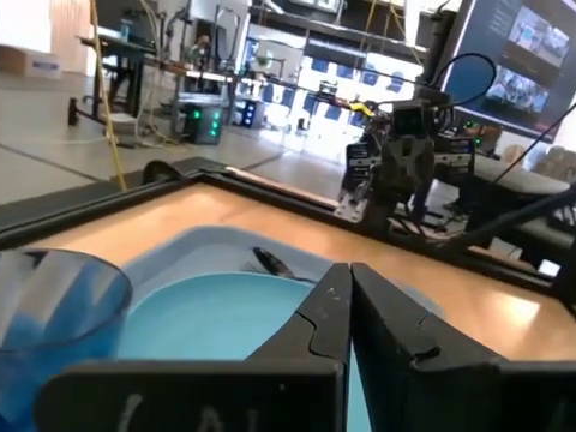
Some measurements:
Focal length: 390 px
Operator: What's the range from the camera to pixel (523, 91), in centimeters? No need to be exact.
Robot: 118 cm
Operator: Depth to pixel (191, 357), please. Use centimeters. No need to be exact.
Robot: 33 cm
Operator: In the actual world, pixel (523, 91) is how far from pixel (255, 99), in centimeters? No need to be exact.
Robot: 499 cm
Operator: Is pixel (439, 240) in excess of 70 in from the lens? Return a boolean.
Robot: false
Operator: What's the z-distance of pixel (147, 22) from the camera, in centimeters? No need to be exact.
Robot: 425 cm
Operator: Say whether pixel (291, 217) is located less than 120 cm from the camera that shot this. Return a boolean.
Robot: true
